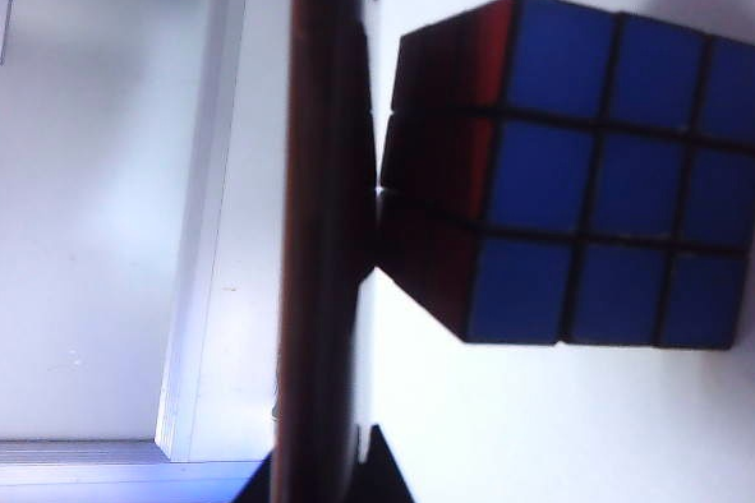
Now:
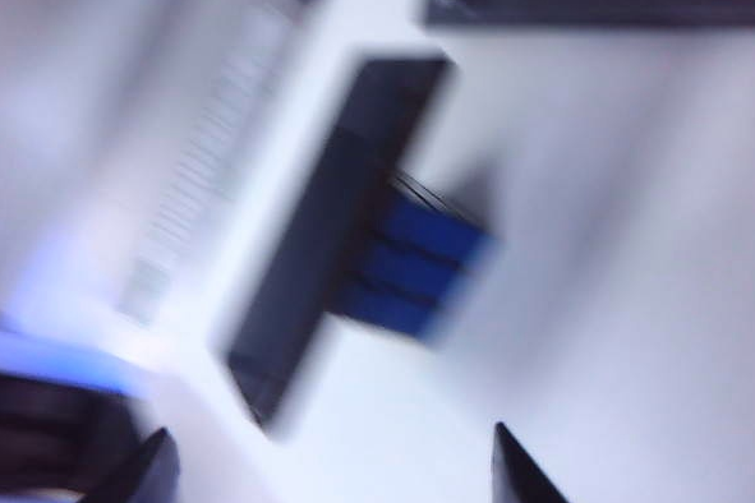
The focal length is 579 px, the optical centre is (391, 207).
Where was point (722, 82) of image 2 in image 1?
out of view
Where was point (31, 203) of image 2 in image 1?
[160, 318]
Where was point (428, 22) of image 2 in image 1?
out of view
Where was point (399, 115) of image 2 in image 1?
out of view
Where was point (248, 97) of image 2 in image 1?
hidden
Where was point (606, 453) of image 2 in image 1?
out of view
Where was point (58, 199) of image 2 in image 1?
[184, 307]
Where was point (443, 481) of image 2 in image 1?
out of view
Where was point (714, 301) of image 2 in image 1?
out of view
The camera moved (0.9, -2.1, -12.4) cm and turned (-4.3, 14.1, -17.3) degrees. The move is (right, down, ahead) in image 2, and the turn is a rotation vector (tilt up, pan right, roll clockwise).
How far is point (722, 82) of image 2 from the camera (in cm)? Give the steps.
Match in image 1: out of view, so can't triangulate
Estimated depth ≈ 18.6 cm
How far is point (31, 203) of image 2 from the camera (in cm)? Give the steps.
Match in image 1: (160, 318)
Lens distortion: small
Without the rotation = (160, 318) rotated by (4.3, -14.1, 17.3) degrees = (-43, 180)
Parallax in x = -43 − 31 = -74 px
Pixels from centre = -43 − 391 = -434 px
Depth = (focal length × move right − pixels from centre × move ahead) / parallax = (579 × 0.9 − (-434) × (-12.4)) / (-74) = (521.1 − 5381.6) / (-74) = -4860.5 / (-74) = 65.7 cm
